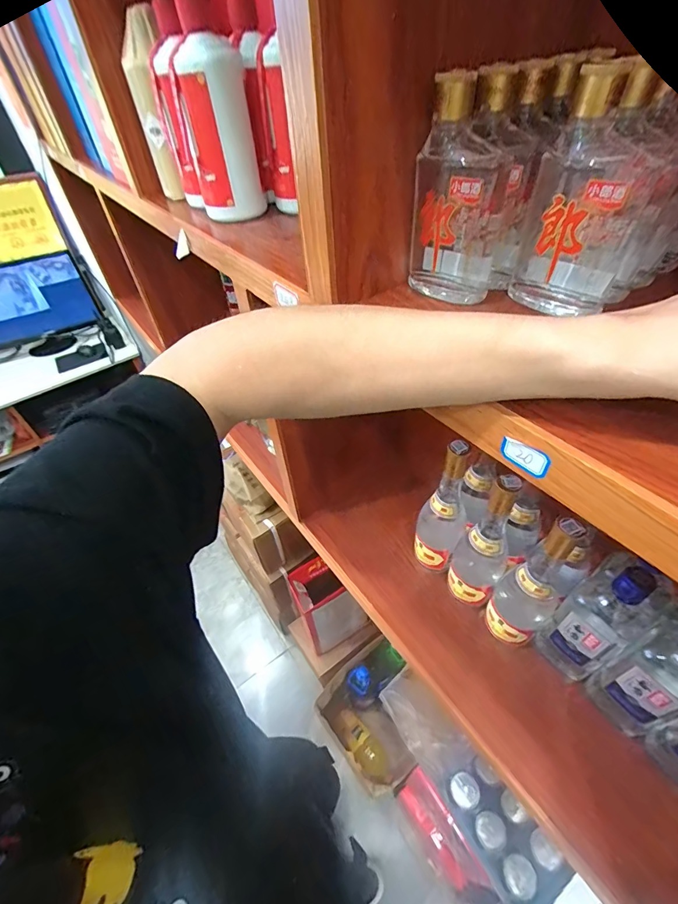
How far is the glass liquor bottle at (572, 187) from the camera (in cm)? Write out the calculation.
Endpoints: (619, 60), (553, 315)
Real span ~ 17.2 cm
Span in pixels = sqrt((619 - 553)**2 + (315 - 60)**2) = 263 px
Focal length ~ 400 px
Distance = focal length * real span / span in pixels = 400 * 17.2 / 263 = 26.2 cm
